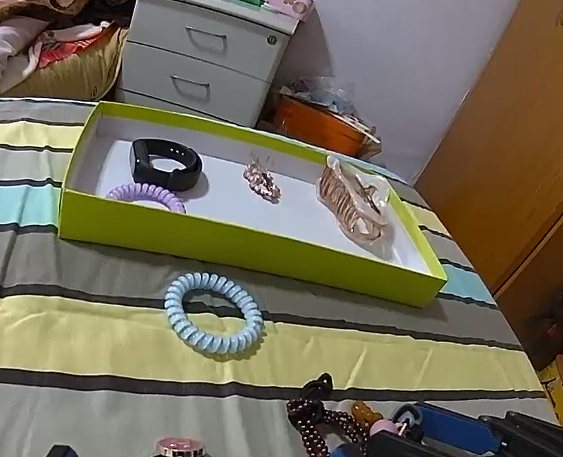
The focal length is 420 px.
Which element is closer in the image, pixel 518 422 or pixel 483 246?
pixel 518 422

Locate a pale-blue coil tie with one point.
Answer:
(214, 314)

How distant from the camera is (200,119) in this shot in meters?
0.35

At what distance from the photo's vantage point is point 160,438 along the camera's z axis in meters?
0.16

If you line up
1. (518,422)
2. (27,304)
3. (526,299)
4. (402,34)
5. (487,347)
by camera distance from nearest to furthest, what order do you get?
(27,304) → (518,422) → (487,347) → (526,299) → (402,34)

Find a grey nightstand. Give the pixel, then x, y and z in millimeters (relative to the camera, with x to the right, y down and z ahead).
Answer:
[209, 53], at (-156, -447, 988)

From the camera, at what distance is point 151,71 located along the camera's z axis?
1.01 m

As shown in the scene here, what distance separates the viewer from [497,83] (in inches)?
45.60

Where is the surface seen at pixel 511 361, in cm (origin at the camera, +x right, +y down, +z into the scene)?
(21.6, 10.4, 33.4)

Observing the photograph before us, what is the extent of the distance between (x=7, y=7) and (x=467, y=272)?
0.90 meters

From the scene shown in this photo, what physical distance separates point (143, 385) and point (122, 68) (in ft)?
3.39

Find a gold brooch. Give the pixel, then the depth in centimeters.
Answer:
(262, 180), 36.2 centimeters

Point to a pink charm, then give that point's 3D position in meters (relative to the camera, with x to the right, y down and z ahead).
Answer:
(180, 449), at (-0.038, 0.085, 0.145)

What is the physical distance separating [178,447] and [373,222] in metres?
0.24

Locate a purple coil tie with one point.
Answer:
(147, 194)

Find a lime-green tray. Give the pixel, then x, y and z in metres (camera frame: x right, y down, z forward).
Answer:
(243, 242), at (-0.022, 0.008, 0.249)

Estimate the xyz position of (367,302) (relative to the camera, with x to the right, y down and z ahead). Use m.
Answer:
(0.062, 0.051, 0.296)

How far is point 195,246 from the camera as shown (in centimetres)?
24.6

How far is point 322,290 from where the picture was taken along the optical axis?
0.28 meters

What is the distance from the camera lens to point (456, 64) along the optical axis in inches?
53.15

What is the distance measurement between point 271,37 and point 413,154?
31.24 inches

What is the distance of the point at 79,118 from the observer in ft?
1.14

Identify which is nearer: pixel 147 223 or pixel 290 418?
pixel 290 418
